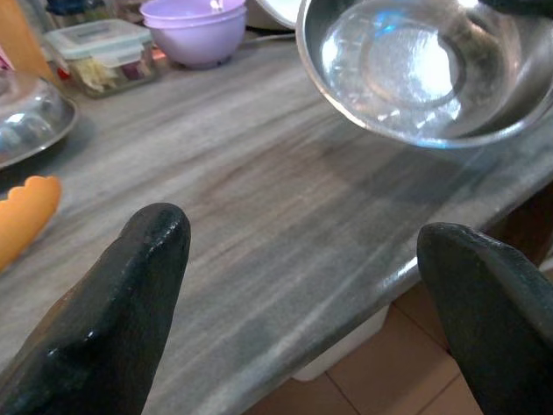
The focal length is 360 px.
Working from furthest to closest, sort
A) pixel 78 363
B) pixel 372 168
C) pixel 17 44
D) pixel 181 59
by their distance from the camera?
pixel 181 59 → pixel 17 44 → pixel 372 168 → pixel 78 363

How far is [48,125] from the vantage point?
0.301 metres

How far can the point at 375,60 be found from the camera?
0.235 metres

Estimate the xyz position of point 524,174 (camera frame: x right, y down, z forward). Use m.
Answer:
(0.172, -0.023, 0.245)

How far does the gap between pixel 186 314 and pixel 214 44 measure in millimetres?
373

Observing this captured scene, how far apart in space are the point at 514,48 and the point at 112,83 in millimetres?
403

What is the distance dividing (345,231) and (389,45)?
0.424 feet

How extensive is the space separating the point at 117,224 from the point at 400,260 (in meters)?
0.178

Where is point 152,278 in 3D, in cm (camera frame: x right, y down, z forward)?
(-2.5, 1.4, 7.2)

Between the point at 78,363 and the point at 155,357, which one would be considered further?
the point at 155,357

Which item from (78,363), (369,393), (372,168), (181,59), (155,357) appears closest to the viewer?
(78,363)

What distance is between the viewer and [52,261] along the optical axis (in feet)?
0.693

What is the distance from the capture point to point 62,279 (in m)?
0.201

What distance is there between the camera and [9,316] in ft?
0.606

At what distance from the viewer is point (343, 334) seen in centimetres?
17.1

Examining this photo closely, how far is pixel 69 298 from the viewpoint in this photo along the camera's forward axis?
0.062 m

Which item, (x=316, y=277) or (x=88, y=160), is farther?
(x=88, y=160)

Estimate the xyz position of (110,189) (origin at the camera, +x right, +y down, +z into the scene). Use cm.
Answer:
(-12.3, -1.3, 26.6)

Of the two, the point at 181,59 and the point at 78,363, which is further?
the point at 181,59

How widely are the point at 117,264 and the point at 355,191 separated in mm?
195

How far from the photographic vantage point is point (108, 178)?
0.280 meters

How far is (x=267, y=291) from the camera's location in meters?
0.185

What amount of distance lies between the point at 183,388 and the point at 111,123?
0.292 metres
